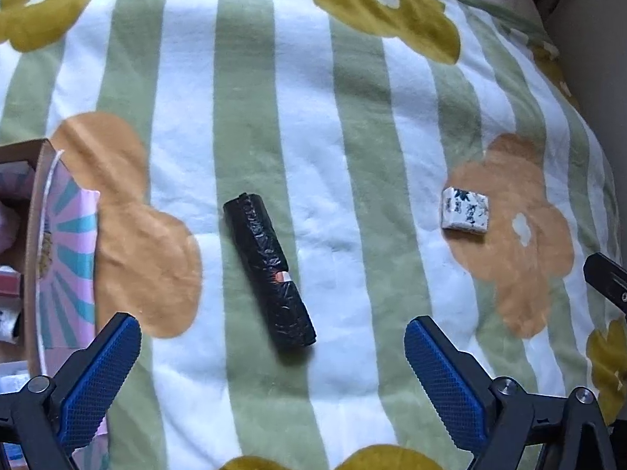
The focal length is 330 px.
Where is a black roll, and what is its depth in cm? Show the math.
Pixel: (269, 272)
Edge pixels: (238, 195), (299, 352)
Size in pixels = √((299 - 238)² + (352 - 195)²) = 168 px
Physical size ≈ 14.3 cm
Distance from the camera = focal length · physical size / size in pixels = 330 · 14.3 / 168 = 28.1 cm
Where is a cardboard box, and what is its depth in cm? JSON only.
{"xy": [34, 241], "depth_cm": 18.4}
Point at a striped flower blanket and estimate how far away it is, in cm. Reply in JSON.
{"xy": [189, 114], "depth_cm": 32.1}
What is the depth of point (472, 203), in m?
0.325
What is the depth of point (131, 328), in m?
0.105
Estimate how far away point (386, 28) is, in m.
0.366
